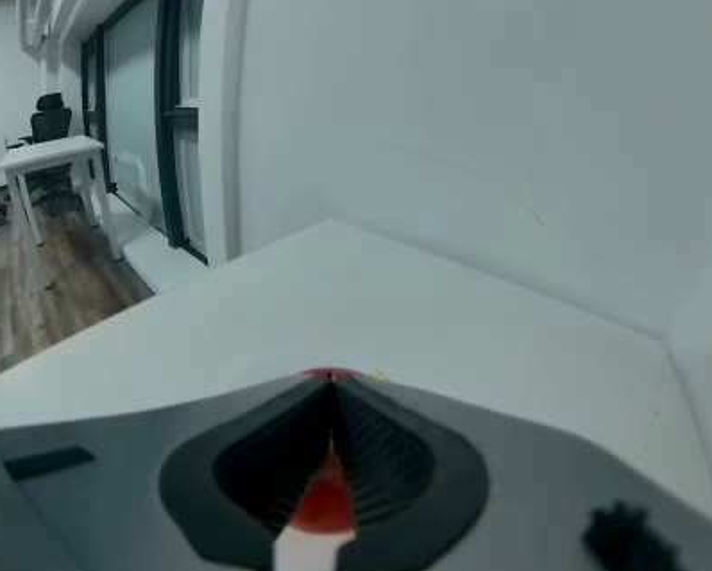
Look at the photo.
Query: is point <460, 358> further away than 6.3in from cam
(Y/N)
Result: Y
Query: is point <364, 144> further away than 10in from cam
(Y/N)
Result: Y
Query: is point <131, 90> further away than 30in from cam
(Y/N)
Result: Y
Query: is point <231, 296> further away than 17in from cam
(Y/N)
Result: N
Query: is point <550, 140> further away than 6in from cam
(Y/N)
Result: Y
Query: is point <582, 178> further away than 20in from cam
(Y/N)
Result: N
